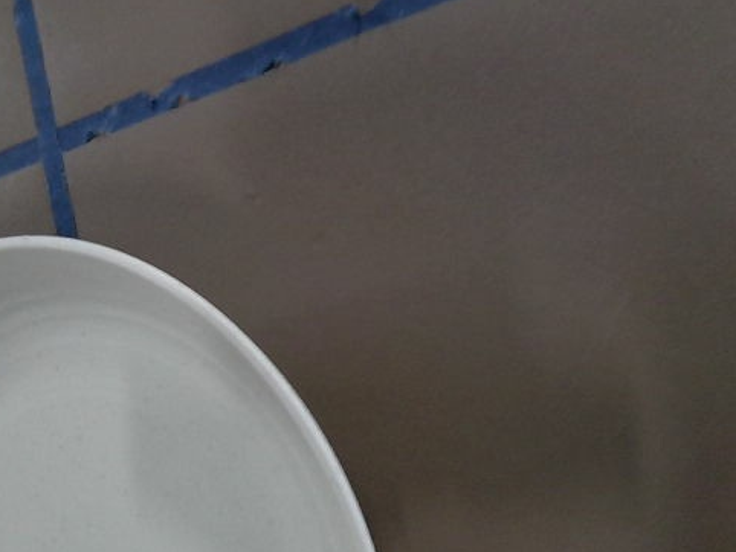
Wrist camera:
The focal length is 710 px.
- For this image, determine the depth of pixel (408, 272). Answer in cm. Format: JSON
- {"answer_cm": 21}
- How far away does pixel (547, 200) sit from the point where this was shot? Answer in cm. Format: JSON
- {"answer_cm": 20}
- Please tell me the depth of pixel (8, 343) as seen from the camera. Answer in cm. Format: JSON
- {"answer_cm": 22}
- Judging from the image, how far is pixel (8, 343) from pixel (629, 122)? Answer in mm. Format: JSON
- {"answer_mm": 194}
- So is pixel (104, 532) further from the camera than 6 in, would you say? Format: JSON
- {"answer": true}
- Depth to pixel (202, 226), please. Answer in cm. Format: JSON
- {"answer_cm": 24}
